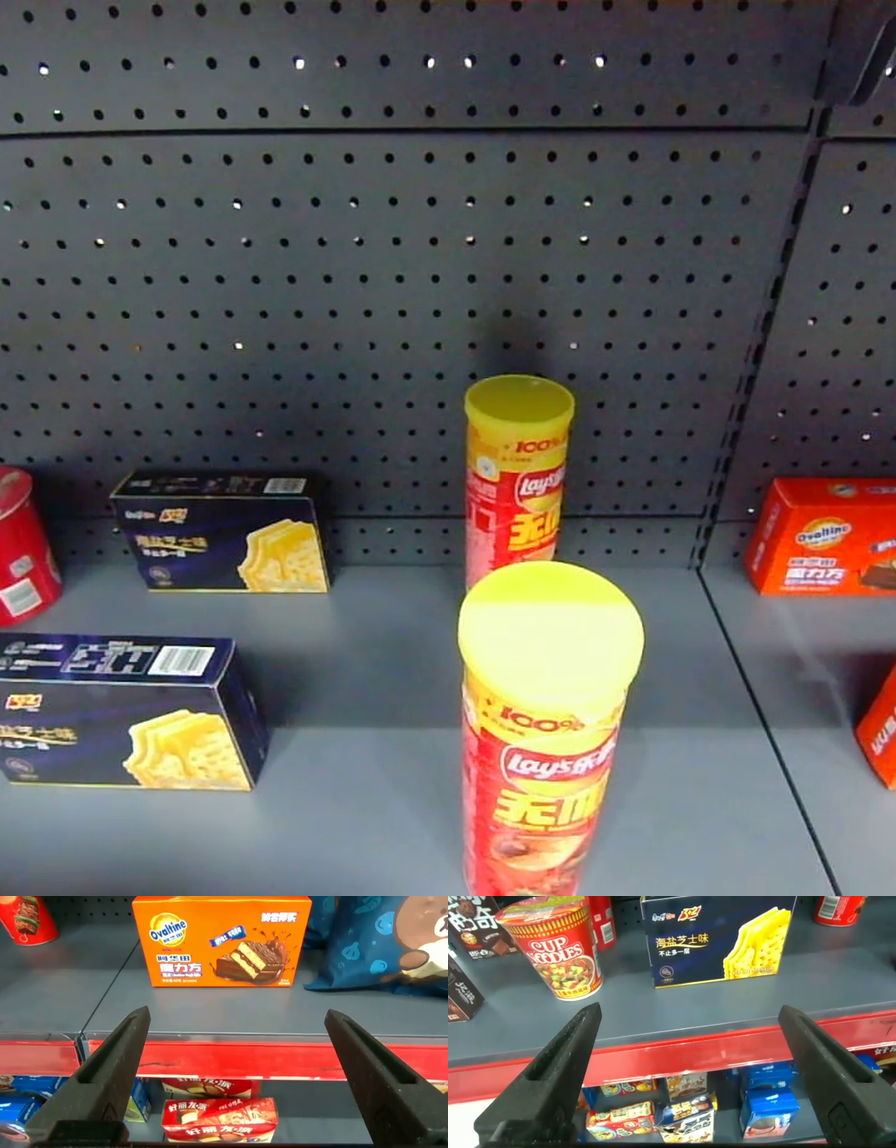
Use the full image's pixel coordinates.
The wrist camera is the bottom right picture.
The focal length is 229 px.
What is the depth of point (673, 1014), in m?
0.258
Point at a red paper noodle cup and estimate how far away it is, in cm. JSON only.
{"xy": [560, 947], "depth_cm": 23.8}
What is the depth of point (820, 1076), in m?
0.091
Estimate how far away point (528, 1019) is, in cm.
26.8
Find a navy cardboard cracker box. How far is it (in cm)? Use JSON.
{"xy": [720, 938], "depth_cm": 25.9}
